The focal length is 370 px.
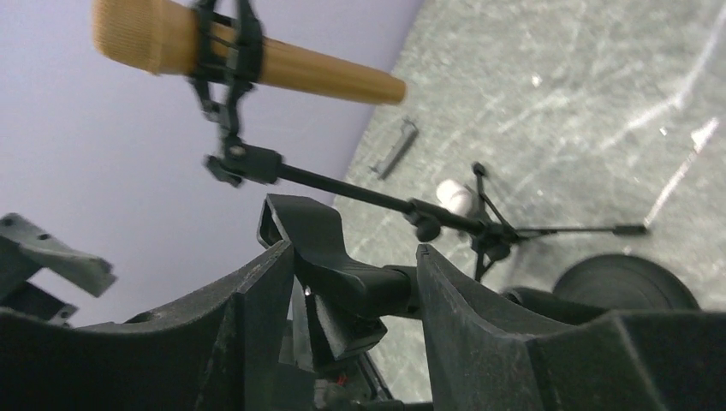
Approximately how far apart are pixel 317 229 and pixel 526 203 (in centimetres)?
30.7

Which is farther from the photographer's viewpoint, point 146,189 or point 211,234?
point 211,234

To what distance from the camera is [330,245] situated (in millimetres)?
157

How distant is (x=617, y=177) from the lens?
330 millimetres

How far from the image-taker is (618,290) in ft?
0.964

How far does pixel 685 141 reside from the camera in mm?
295

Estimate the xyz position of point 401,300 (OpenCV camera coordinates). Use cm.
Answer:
(1.1, 3.4, 13.2)

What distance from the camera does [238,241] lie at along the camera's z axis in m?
0.750

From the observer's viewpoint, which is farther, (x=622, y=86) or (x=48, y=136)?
(x=48, y=136)

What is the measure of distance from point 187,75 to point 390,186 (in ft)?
1.332

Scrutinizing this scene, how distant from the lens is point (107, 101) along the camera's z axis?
1.844 ft

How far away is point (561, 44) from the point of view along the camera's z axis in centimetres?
41.1

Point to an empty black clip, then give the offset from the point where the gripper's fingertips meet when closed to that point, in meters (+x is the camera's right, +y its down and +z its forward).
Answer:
(330, 253), offset (-0.010, 0.001, 0.003)

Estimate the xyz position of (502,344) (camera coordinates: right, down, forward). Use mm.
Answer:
(18, 19, 50)

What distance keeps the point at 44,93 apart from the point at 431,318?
2.197 feet

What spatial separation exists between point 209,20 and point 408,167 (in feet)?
1.293

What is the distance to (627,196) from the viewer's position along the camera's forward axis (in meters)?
0.321

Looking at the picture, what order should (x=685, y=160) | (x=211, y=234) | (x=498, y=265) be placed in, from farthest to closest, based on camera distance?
(x=211, y=234) → (x=498, y=265) → (x=685, y=160)
